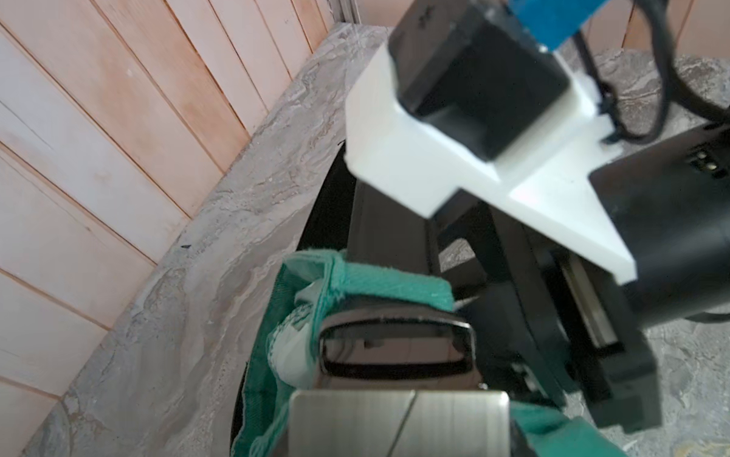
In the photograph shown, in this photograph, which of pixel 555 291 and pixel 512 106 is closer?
pixel 512 106

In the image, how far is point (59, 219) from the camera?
0.398m

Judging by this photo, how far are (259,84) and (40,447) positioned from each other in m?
0.427

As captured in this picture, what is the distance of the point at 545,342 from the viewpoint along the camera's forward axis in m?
0.116

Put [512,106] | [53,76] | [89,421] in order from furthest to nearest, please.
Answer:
[89,421] → [53,76] → [512,106]

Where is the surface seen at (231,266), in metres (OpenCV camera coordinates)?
(-0.144, 0.038, 0.465)

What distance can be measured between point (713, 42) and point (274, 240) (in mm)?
589

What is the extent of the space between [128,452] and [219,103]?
35.1cm

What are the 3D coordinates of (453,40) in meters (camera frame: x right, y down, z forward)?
(0.016, -0.031, 0.069)

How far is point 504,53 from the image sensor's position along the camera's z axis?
0.224 ft

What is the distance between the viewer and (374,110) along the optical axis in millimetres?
84

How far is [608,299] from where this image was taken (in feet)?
0.352

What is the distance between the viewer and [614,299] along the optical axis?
0.107m

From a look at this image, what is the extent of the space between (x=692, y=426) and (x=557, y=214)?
320mm

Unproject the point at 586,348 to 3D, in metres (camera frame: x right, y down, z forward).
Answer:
(0.064, 0.032, 0.115)

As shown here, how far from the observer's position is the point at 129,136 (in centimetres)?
43.1

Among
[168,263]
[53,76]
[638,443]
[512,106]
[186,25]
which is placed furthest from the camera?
[168,263]

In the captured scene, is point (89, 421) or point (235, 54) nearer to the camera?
point (89, 421)

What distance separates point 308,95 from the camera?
58.8cm

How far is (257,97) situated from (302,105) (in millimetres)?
61

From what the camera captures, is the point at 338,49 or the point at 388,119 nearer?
the point at 388,119

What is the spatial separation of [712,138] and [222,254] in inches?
17.72

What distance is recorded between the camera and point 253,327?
1.389 feet
